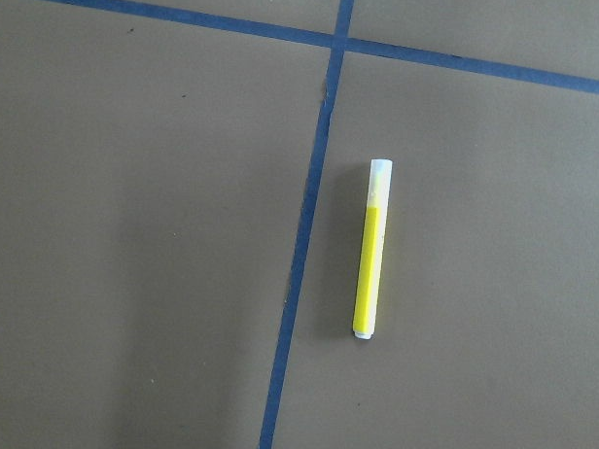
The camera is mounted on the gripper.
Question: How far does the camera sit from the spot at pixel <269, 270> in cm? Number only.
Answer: 34.3

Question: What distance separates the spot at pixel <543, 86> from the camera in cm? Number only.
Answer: 33.7

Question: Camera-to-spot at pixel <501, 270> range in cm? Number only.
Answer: 33.9

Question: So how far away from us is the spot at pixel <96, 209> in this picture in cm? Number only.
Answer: 34.5

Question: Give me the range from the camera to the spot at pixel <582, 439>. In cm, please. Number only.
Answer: 33.8

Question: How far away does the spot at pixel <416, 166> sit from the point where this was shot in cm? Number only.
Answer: 34.0

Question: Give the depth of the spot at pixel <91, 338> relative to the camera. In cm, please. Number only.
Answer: 34.6

